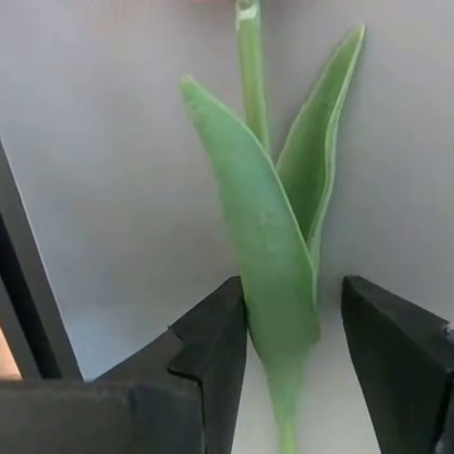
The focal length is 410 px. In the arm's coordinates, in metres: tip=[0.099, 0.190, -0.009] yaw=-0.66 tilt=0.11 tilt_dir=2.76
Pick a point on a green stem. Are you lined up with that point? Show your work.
Green stem: at (251, 80)
Going straight down, the gripper lands at: (294, 302)
Offset right in the picture ≈ -0.010 m
Offset up in the picture ≈ 0.057 m
Picture right, in the arm's axes = (cos(yaw), sin(yaw)) = (cos(-0.66), sin(-0.66)) = (0.790, -0.613)
Picture up, in the arm's axes = (-sin(yaw), cos(yaw)) = (0.613, 0.790)
Move = offset right × picture right + offset up × picture up = -0.010 × (0.790, -0.613) + 0.057 × (0.613, 0.790) = (0.027, 0.051) m
Goal = tip + move = (0.099, 0.190) + (0.027, 0.051) = (0.126, 0.241) m
Distance to move = √(0.027² + 0.051²) = 0.058 m
Lined up (within 0.02 m)? 0.058 ≥ 0.02, so no
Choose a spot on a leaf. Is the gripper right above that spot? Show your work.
Leaf: at (305, 165)
Going straight down, the gripper lands at: (294, 302)
Offset right in the picture ≈ 0.001 m
Offset up in the picture ≈ 0.039 m
Picture right, in the arm's axes = (cos(yaw), sin(yaw)) = (cos(-0.66), sin(-0.66)) = (0.790, -0.613)
Picture up, in the arm's axes = (-sin(yaw), cos(yaw)) = (0.613, 0.790)
Move = offset right × picture right + offset up × picture up = 0.001 × (0.790, -0.613) + 0.039 × (0.613, 0.790) = (0.025, 0.030) m
Goal = tip + move = (0.099, 0.190) + (0.025, 0.030) = (0.124, 0.220) m
Distance to move = √(0.025² + 0.030²) = 0.039 m
Lined up (within 0.02 m)? 0.039 ≥ 0.02, so no
